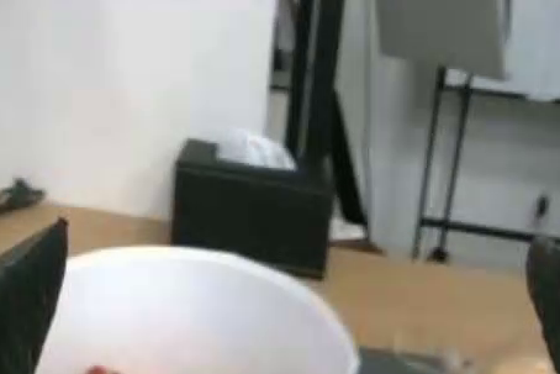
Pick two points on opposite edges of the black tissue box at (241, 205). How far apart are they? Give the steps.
Actual size ≈ 19.3 cm
Edge pixels: (175, 189), (328, 227)
Size in the image = √((328 - 175)² + (227 - 189)²) = 158 px
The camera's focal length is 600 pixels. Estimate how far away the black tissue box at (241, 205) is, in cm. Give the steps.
Distance from the camera = focal length × actual size / size in the image = 600 × 19.3 / 158 = 73.3 cm
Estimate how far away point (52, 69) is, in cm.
83.4
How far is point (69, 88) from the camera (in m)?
0.838
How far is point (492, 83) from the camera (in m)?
2.758
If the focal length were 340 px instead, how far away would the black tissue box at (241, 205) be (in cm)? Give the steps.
Distance from the camera = focal length × actual size / size in the image = 340 × 19.3 / 158 = 41.5 cm
